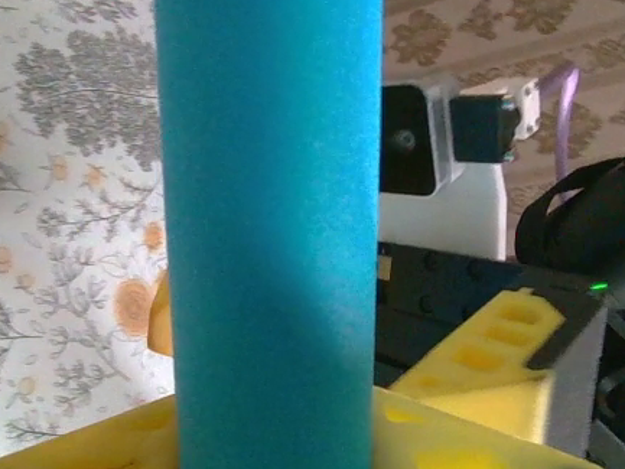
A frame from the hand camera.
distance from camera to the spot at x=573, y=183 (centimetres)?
Approximately 25.7cm

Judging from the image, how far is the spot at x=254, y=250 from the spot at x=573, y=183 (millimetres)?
Approximately 239mm

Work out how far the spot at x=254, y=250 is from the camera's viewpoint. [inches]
Approximately 2.1in

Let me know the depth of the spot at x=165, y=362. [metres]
Approximately 0.395m

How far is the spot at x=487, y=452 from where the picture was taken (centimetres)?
Approximately 7.3cm

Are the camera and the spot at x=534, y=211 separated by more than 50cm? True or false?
False

